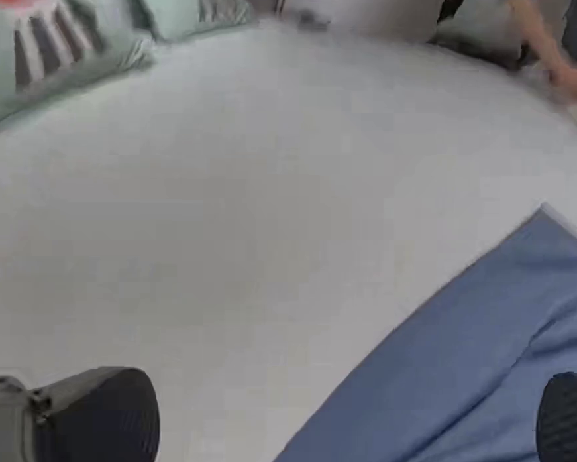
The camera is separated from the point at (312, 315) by 10.7in.
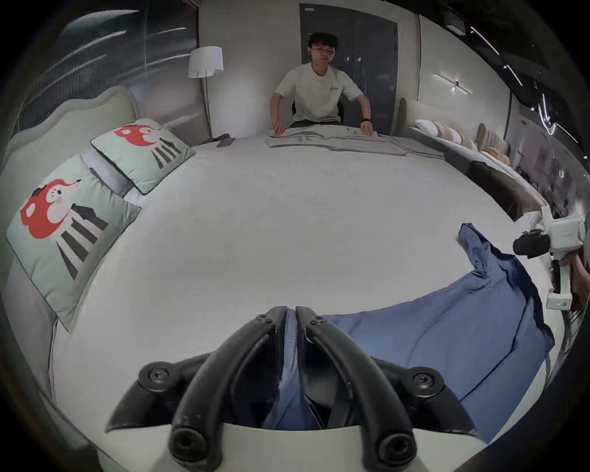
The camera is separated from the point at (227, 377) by 1.9in.
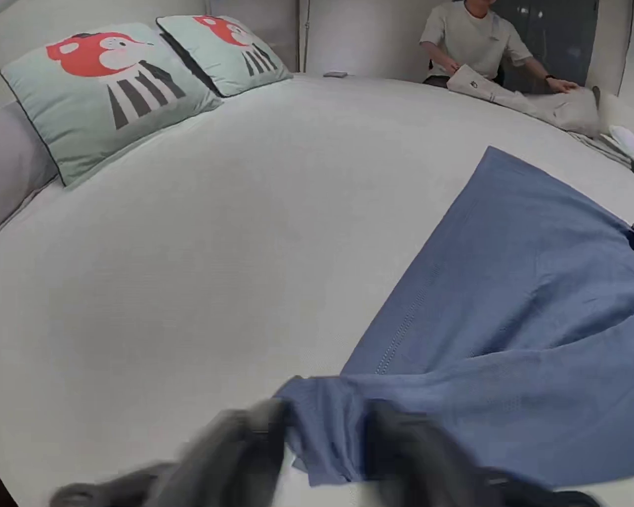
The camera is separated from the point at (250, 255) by 7.9in.
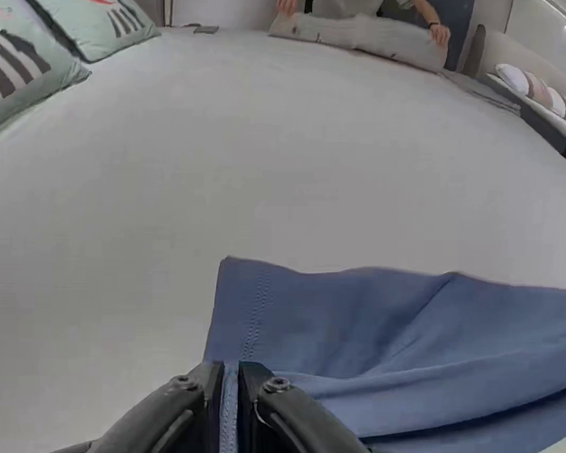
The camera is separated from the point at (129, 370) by 5.9in.
